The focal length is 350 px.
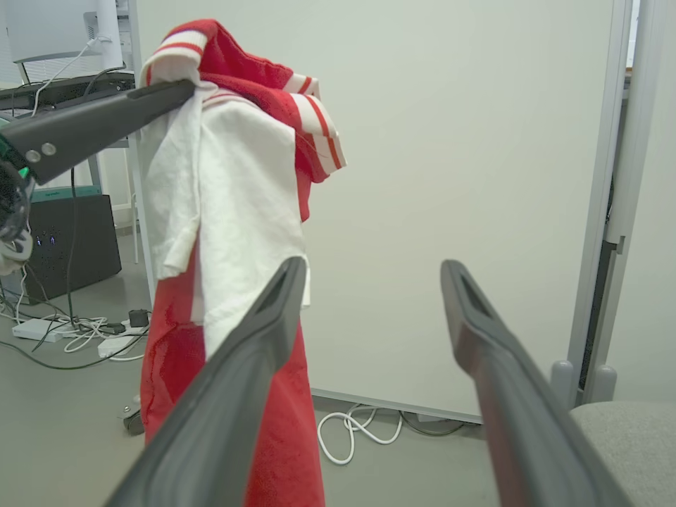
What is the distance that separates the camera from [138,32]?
0.813 m

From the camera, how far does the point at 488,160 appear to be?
0.610m

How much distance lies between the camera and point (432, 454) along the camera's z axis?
74.8 centimetres

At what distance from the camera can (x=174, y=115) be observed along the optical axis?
0.168m

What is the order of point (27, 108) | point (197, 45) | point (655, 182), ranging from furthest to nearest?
point (27, 108) > point (655, 182) > point (197, 45)

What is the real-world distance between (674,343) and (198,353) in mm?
803

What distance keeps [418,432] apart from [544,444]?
2.862 ft

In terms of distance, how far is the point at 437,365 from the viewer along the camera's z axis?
29.36 inches

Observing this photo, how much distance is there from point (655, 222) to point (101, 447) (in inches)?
49.17

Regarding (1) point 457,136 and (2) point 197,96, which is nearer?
(2) point 197,96

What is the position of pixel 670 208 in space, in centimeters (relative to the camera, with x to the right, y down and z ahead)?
(56.6, -7.8, 51.6)

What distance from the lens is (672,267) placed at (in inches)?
21.06

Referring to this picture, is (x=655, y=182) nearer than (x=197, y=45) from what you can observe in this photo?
No

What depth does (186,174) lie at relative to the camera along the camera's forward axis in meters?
0.162

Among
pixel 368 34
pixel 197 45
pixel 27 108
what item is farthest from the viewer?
pixel 27 108

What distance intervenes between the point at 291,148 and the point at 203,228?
59 millimetres

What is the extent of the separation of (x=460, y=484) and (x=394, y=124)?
734 mm

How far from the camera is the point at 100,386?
42.10 inches

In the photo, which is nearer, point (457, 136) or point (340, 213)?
point (457, 136)

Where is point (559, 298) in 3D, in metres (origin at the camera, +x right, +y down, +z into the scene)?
(0.427, 0.087, 0.621)

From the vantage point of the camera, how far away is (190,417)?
2.56 inches

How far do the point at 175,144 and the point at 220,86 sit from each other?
3.8cm

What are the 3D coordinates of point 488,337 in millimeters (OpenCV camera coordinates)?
(32, 18, 72)
